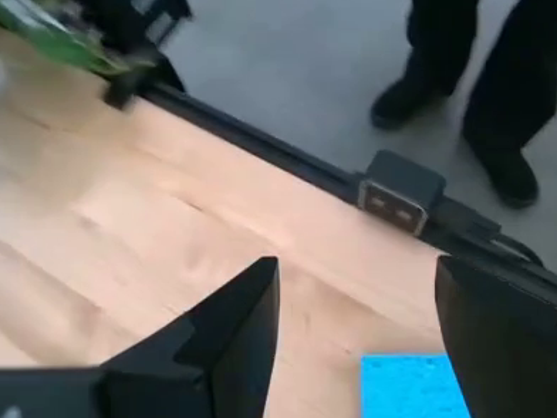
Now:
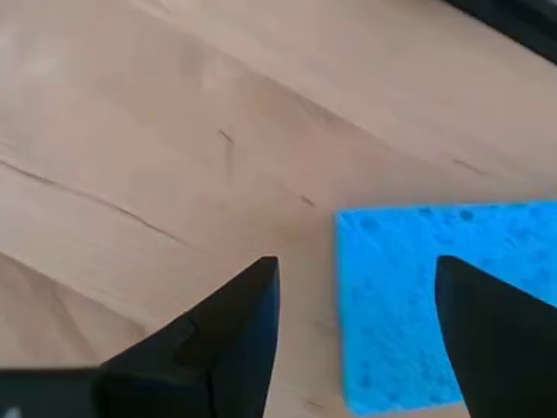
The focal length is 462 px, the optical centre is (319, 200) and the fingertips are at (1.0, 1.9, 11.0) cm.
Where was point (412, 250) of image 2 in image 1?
[399, 380]
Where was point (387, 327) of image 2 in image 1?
out of view
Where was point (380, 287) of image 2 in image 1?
[381, 400]
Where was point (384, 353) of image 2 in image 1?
out of view
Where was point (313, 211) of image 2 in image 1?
[349, 356]
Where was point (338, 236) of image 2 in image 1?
[361, 371]
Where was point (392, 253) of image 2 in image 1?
[389, 381]
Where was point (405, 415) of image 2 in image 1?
out of view
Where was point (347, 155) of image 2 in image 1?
[367, 325]
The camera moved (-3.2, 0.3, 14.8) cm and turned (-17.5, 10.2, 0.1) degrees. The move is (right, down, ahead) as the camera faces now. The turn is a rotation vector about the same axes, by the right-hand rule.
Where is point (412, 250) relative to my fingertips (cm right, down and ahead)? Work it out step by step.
In image 1: (399, 380)
Lens distortion: small
With the camera's turn undone = (399, 380) rotated by (17.5, -10.2, -0.1) degrees = (313, 229)
Disparity in x = 313 − 412 = -99 px
Pixels from centre = 313 − 319 = -6 px
Depth = (focal length × move right − pixels from centre × move ahead) / disparity = (462 × (-3.2) − (-6) × 14.8) / (-99) = (-1478.4 − (-88.8)) / (-99) = -1389.6 / (-99) = 14.0 cm
Right of the camera = (x − centre x) × depth / focal length = (412 − 319) × 14.0 / 462 = 2.8 cm
Down from the camera = (y − centre y) × depth / focal length = (250 − 200) × 14.0 / 462 = 1.5 cm
From the fingertips = (right, down, depth) − fingertips = (2.8, 1.5, 14.0) − (1.0, 1.9, 11.0) = (1.8, -0.4, 3.0) cm
Between the fingers? no
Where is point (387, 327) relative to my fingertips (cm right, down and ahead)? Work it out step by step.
In image 1: out of view, so can't triangulate
Estimated depth ≈ 13.9 cm
Right of the camera = (x − centre x) × depth / focal length = (387 − 319) × 13.9 / 462 = 2.0 cm
Down from the camera = (y − centre y) × depth / focal length = (327 − 200) × 13.9 / 462 = 3.8 cm
From the fingertips = (right, down, depth) − fingertips = (2.0, 3.8, 13.9) − (1.0, 1.9, 11.0) = (1.0, 1.9, 2.9) cm
Between the fingers? no
